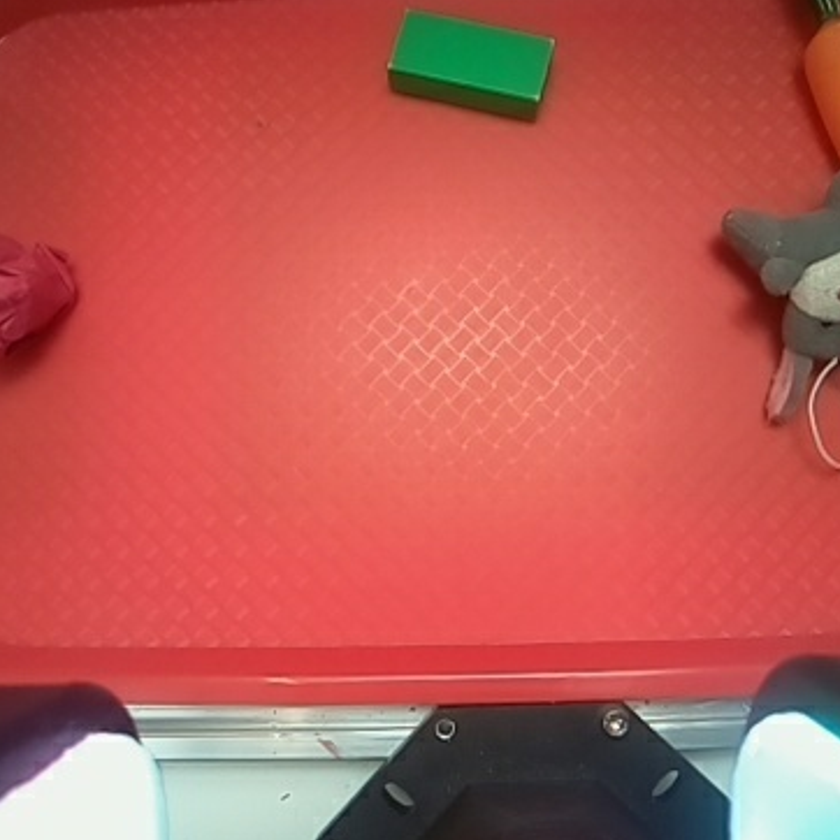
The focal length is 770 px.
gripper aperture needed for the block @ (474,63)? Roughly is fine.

3 cm

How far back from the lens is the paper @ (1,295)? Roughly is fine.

27 cm

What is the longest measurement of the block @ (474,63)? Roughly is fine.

6 cm

